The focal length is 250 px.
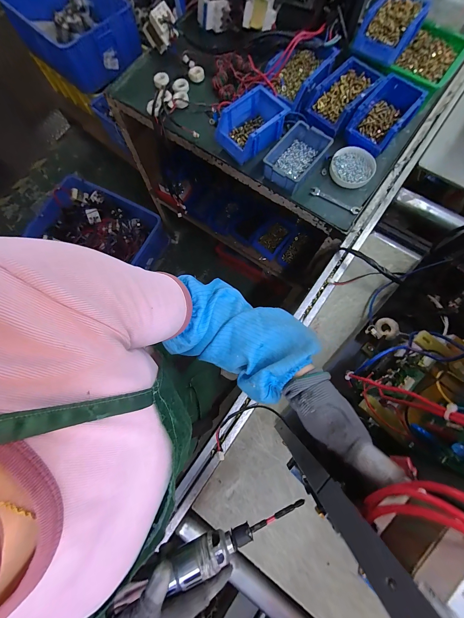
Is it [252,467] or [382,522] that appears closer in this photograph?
[382,522]

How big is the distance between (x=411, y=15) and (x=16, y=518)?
1051 mm

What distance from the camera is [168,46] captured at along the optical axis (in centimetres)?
72.6

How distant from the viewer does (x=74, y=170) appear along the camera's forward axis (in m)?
1.614

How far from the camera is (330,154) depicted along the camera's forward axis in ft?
1.998

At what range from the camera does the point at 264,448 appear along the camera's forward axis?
49.0 centimetres

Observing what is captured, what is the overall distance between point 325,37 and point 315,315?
684mm

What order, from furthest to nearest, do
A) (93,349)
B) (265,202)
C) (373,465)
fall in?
(265,202) → (373,465) → (93,349)

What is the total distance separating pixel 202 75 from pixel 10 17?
1.315 metres

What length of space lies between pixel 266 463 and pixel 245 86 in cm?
89.1

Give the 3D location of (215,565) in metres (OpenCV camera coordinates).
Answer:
(-0.021, 0.326, 0.312)

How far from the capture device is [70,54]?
4.057ft

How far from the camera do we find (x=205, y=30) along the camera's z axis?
0.754 meters

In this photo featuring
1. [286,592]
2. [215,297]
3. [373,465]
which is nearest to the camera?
[373,465]

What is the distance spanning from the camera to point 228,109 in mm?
588

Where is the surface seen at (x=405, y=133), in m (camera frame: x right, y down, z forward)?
(0.446, -0.451, 0.629)

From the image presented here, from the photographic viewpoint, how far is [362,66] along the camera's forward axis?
1.991 ft

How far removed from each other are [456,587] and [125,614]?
0.356m

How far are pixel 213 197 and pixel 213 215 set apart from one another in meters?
0.070

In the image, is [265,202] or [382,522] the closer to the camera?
[382,522]

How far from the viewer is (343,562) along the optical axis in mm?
433

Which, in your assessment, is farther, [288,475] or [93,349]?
[288,475]

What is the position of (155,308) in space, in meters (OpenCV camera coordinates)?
(-0.075, 0.000, 0.241)
